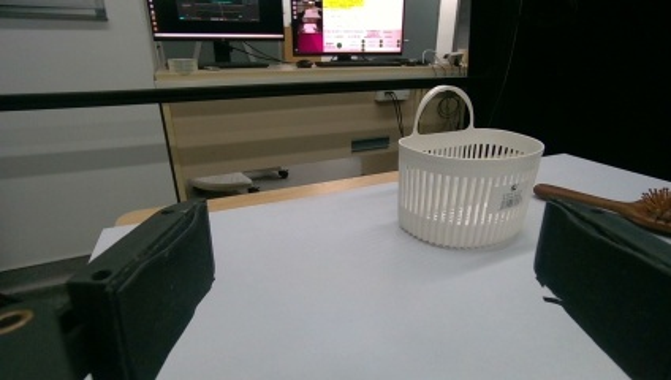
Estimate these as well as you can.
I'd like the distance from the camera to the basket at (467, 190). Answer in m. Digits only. 0.332
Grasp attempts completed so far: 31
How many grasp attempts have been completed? 31 attempts
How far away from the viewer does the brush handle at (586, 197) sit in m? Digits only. 0.456
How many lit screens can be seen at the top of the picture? Two screens
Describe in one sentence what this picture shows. Between two dark gripper jaws, a white slotted basket and a wooden brush sit on a white-covered table, with a desk and monitors in the background.
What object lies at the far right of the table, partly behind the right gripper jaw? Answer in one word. Hairbrush
